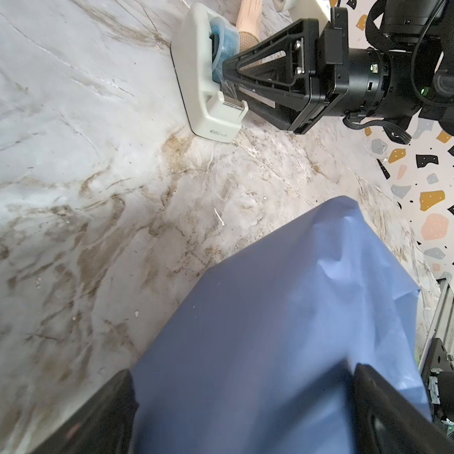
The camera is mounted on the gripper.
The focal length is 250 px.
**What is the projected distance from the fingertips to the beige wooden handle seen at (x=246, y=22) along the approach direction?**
About 35.7 centimeters.

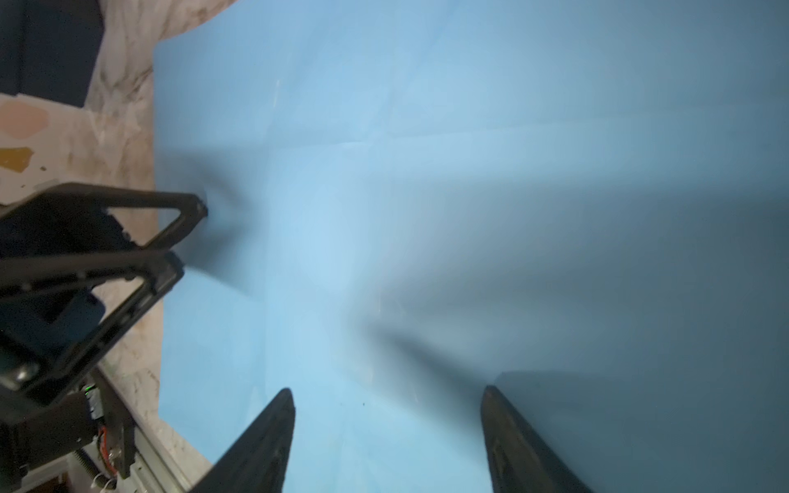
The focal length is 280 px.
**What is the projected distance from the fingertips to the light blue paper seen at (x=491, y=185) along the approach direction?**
About 2.6 centimeters.

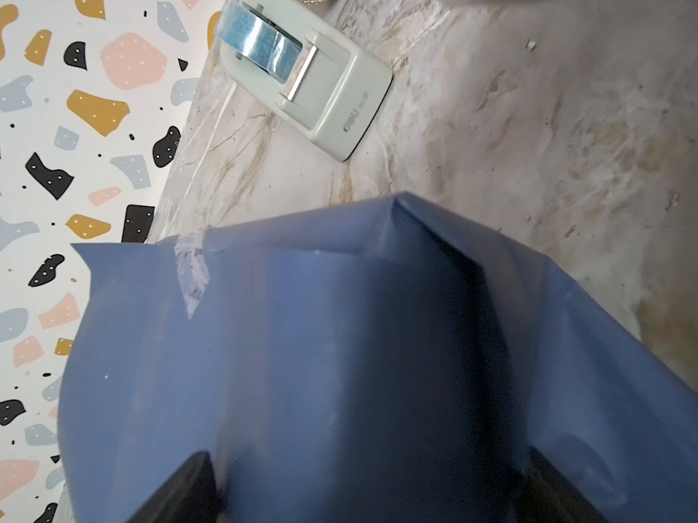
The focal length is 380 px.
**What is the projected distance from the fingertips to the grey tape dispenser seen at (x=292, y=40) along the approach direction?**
About 16.8 centimeters.

